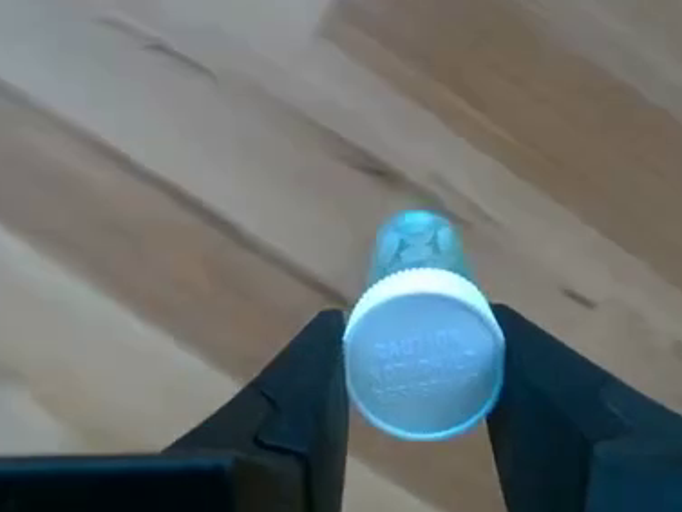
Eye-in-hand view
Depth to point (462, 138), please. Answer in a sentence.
In this image, the depth of point (462, 138) is roughly 14.8 cm.
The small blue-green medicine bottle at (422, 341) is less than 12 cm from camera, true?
yes
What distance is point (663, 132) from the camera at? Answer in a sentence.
The estimated depth of point (663, 132) from the camera is 13.9 cm.
